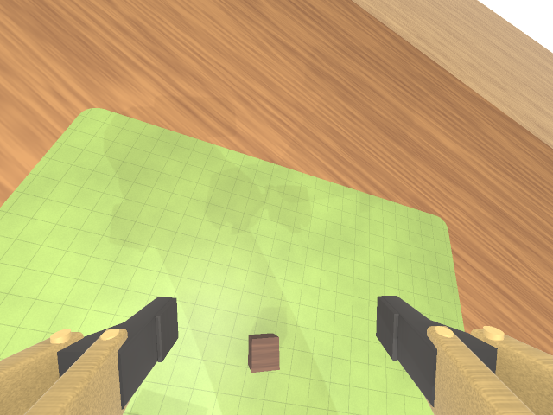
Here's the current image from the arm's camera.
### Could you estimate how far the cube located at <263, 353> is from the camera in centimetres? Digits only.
13.7

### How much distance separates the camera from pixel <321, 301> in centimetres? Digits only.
17.7

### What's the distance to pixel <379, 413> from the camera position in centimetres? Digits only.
15.6

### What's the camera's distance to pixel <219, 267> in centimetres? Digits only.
16.8

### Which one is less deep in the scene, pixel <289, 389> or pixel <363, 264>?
pixel <289, 389>

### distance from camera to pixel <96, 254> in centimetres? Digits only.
15.1

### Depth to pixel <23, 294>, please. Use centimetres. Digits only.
13.4

